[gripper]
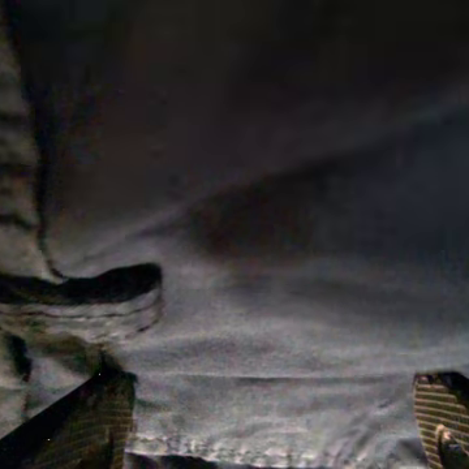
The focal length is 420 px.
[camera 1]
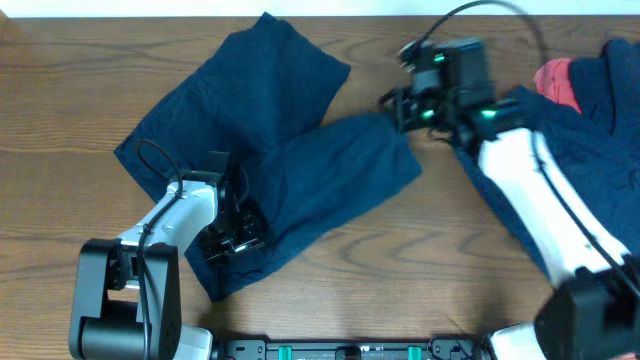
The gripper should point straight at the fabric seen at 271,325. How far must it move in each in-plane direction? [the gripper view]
0.1 cm to the right, 2.0 cm up
